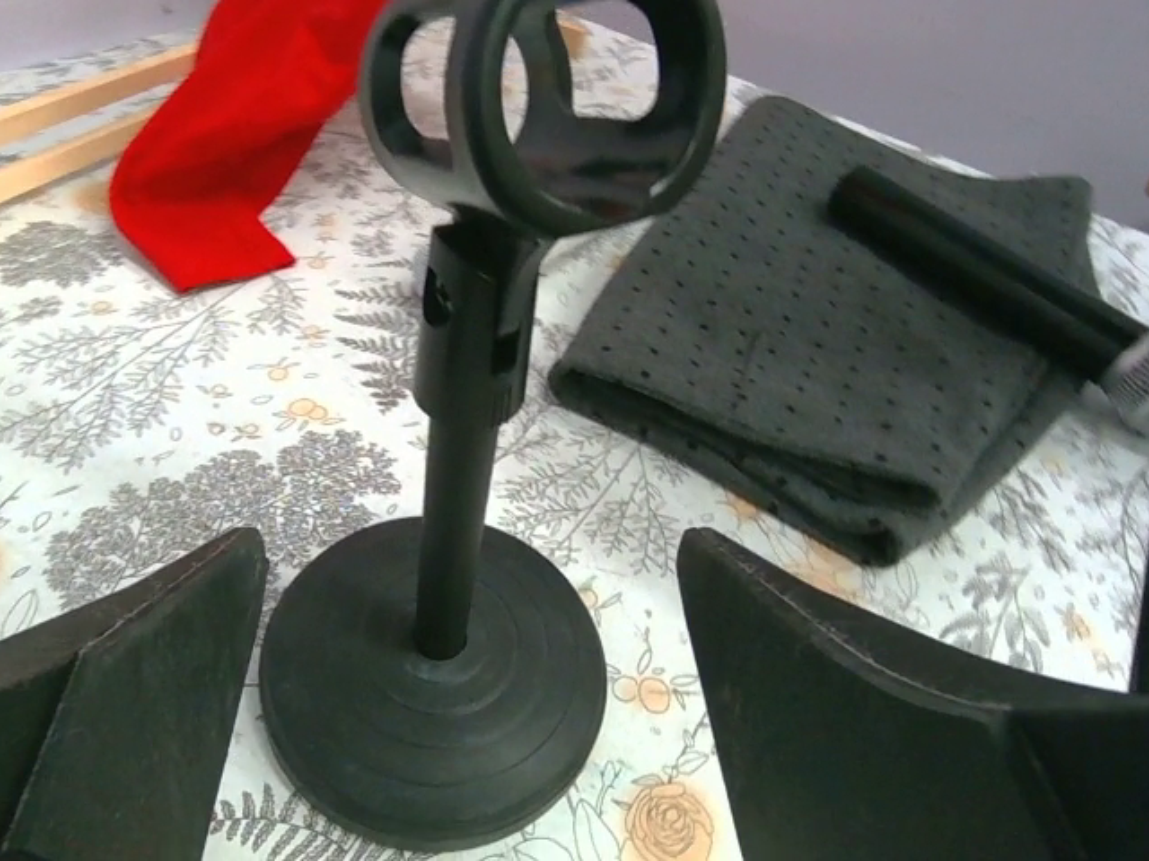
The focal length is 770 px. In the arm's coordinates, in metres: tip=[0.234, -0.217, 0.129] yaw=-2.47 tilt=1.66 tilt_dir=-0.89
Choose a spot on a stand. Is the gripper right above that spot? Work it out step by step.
Stand: at (433, 682)
Where the gripper would land: (475, 535)
Gap right in the image ≈ -0.003 m
Gap up in the image ≈ 0.020 m, ignoring height (the point only appears below the landing spot because of the viewpoint)
Image right, in the arm's axes = (cos(yaw), sin(yaw)) = (cos(-2.47), sin(-2.47)) = (-0.783, -0.622)
Image up, in the arm's axes = (-sin(yaw), cos(yaw)) = (0.622, -0.783)
Move = gap right × image right + gap up × image up = -0.003 × (-0.783, -0.622) + 0.020 × (0.622, -0.783) = (0.015, -0.014) m
Target = tip + move = (0.234, -0.217) + (0.015, -0.014) = (0.249, -0.231) m
Length of the move = √(0.015² + (-0.014)²) = 0.021 m
Lined up (within 0.02 m)? 0.021 ≥ 0.02, so no
